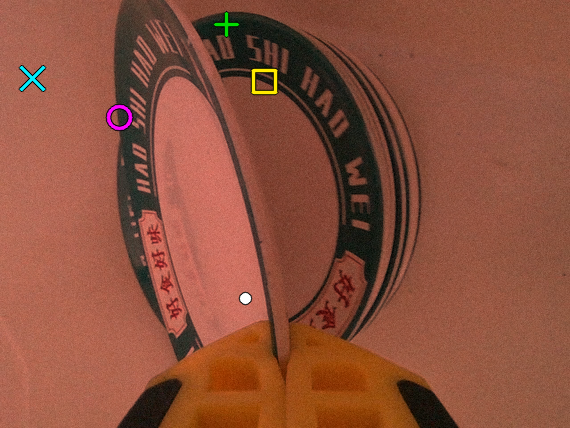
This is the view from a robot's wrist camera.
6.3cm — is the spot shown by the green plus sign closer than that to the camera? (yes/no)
No.
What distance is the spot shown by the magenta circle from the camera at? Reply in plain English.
In camera coordinates, the spot shown by the magenta circle has a depth of 18.0cm.
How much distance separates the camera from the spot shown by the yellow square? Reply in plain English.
The camera is separated from the spot shown by the yellow square by 16.2cm.
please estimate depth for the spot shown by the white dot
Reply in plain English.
The spot shown by the white dot appears at a camera distance of 15.1cm.
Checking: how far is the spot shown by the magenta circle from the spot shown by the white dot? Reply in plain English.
Straight-line distance, the spot shown by the magenta circle to the spot shown by the white dot: 11.5cm.
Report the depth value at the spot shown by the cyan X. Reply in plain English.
Along the camera's viewing axis, the spot shown by the cyan X is 17.1cm out.
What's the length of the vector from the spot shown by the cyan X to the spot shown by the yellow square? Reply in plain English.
The 3D distance between the spot shown by the cyan X and the spot shown by the yellow square comes to 11.7cm.
